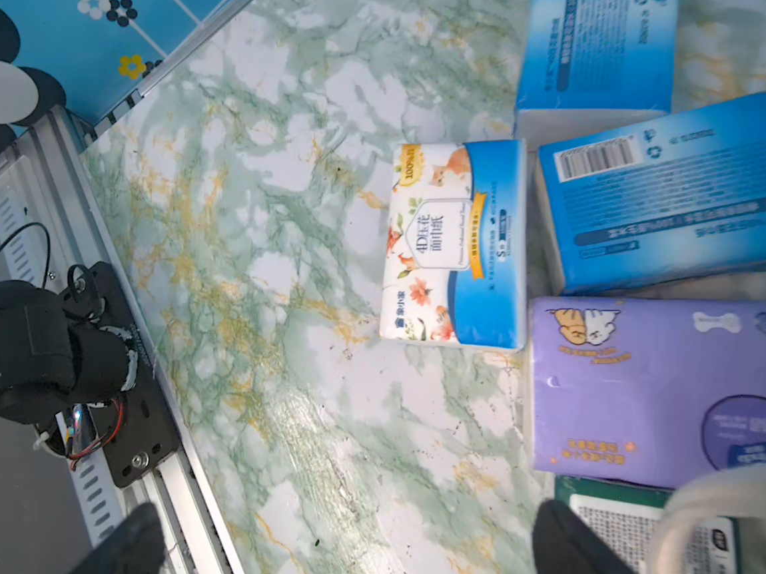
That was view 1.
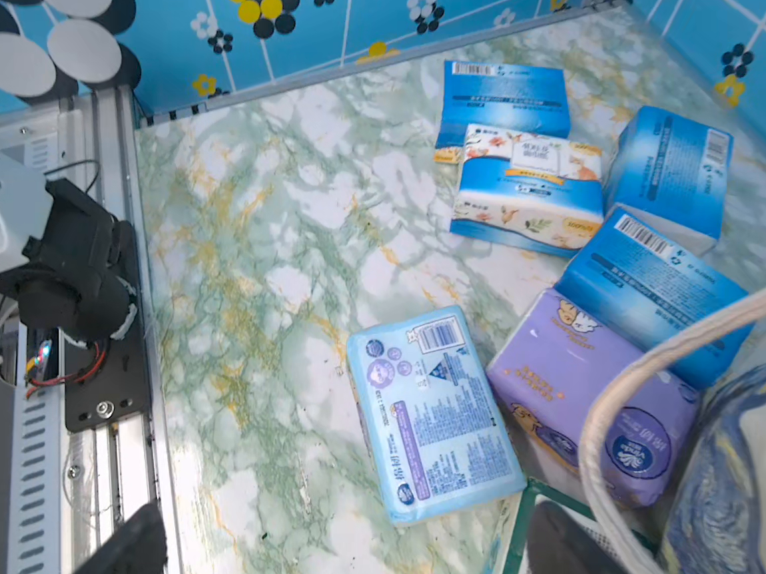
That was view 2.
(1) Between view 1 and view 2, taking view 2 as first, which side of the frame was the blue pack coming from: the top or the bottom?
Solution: The bottom.
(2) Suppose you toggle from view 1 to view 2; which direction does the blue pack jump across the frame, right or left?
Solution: Left.
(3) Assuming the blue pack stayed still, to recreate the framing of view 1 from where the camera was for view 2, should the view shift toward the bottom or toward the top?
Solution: Toward the bottom.
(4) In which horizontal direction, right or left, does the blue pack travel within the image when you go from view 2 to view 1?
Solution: Right.
